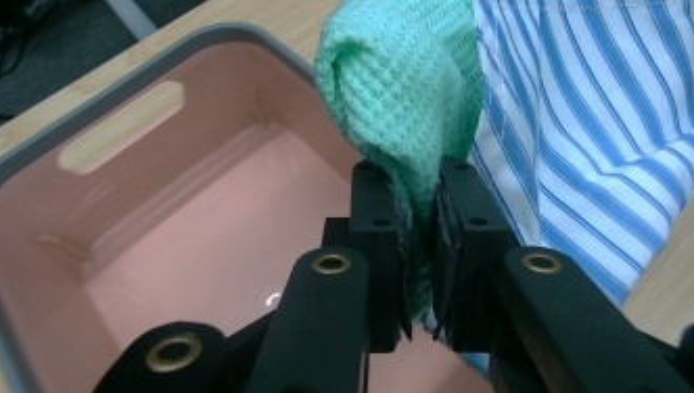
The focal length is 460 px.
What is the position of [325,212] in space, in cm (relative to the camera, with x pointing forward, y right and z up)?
(30.7, -1.4, -1.1)

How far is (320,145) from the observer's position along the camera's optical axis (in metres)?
0.315

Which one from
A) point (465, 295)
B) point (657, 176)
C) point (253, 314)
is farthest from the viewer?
point (253, 314)

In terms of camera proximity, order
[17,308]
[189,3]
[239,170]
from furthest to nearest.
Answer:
[189,3] → [239,170] → [17,308]

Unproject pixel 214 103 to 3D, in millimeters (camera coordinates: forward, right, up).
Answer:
(316, -90, 63)

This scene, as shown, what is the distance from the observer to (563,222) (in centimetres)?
10.8

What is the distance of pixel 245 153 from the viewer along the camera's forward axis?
1.112 feet

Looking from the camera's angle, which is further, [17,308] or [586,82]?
[17,308]

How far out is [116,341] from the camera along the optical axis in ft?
0.932

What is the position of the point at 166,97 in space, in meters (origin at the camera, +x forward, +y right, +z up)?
(0.297, -0.114, 0.063)

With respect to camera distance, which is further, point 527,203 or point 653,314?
point 653,314

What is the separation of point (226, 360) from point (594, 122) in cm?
10.6

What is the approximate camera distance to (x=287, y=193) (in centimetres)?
31.8

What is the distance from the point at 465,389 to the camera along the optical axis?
24.1 cm

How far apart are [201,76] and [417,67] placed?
23.3cm

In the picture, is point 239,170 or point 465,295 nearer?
point 465,295

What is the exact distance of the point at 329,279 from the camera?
7.2cm

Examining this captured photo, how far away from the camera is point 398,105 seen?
0.095 metres

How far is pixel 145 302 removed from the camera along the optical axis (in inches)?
11.63

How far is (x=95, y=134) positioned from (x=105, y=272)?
9.2 cm

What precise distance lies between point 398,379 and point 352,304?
20.3cm

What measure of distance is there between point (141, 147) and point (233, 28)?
0.318 feet

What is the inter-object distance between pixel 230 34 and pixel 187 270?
152 millimetres
